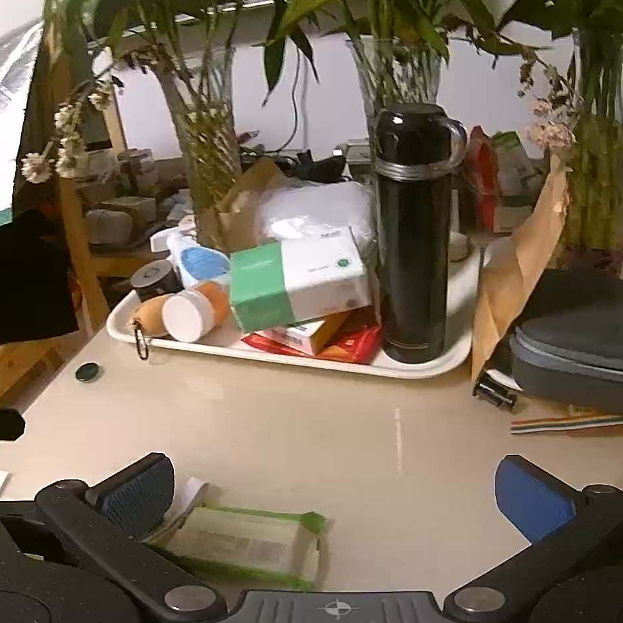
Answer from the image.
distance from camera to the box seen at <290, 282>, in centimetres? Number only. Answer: 46.2
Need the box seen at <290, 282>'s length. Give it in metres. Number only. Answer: 0.131
